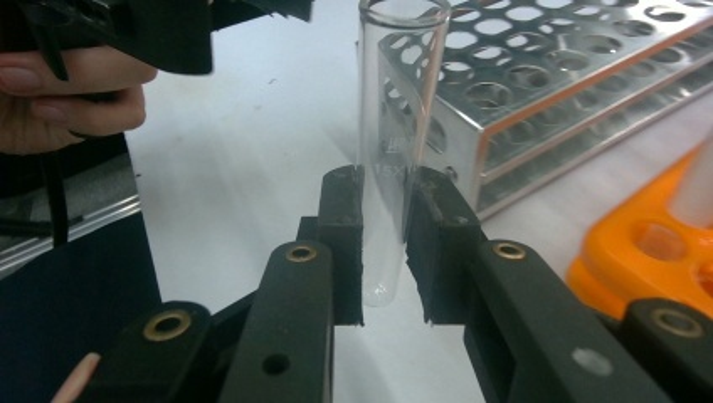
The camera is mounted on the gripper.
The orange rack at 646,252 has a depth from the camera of 12.8 centimetres.
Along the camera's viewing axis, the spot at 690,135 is 22.9 centimetres out.
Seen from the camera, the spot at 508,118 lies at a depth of 14.7 centimetres.
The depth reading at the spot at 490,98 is 15.5 centimetres.
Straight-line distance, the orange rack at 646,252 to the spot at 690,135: 16.0 centimetres.
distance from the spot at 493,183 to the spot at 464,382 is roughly 9.4 centimetres
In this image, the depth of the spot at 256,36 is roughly 39.8 centimetres.
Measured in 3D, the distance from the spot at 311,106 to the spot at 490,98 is 17.2 centimetres.
